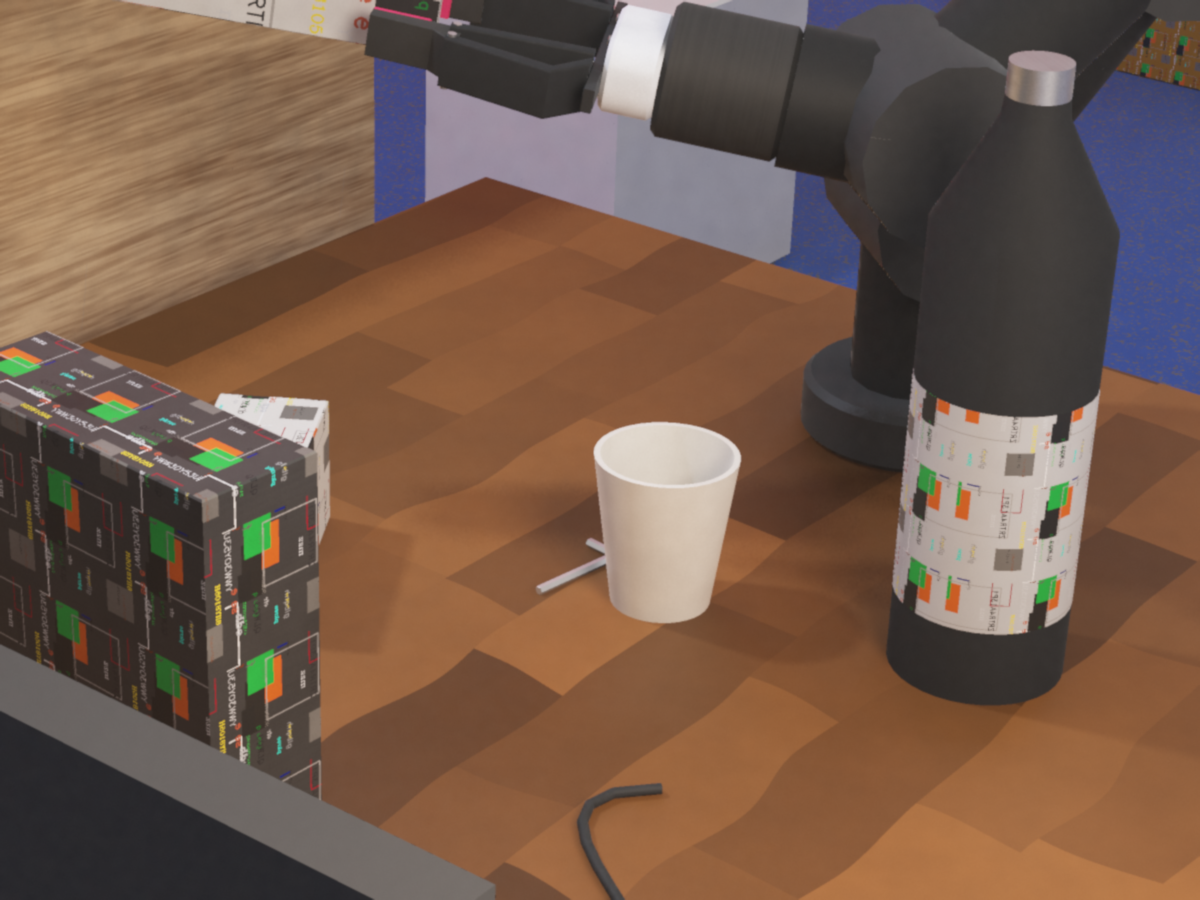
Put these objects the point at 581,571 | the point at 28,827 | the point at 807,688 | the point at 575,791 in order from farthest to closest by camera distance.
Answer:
the point at 581,571, the point at 807,688, the point at 575,791, the point at 28,827

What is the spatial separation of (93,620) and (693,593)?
36.9 cm

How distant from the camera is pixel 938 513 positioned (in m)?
1.25

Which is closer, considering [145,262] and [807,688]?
[807,688]

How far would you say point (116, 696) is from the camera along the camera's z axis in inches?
42.46

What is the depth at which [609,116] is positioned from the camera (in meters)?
3.01

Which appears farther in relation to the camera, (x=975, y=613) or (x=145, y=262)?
(x=145, y=262)

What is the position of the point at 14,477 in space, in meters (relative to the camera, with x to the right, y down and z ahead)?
(-0.238, 0.011, 1.076)

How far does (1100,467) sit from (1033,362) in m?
0.34

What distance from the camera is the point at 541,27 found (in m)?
1.41

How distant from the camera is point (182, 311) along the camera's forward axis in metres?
1.68

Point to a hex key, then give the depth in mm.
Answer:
(576, 571), 1381 mm

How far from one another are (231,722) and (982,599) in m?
0.39

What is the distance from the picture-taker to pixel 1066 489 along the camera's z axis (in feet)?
4.08

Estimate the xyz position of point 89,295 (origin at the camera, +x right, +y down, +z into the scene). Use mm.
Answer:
(-345, -104, 1787)

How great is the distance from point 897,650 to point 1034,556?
0.304 feet

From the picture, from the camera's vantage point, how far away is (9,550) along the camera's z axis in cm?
109.6

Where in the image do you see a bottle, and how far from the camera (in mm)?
(1003, 403), 1213 mm

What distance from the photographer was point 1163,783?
4.029ft
